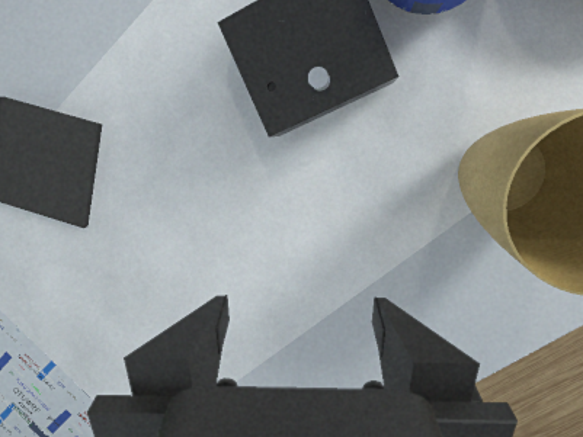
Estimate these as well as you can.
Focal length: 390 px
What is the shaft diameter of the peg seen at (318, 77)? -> 0.01 metres
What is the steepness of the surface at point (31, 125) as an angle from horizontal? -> 0 deg
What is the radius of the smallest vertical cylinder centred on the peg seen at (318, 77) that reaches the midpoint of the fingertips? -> 0.09 metres
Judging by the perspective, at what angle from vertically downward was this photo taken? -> 16 deg
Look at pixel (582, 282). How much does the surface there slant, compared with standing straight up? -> 0 deg
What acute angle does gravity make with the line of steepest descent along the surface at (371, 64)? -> 90 deg
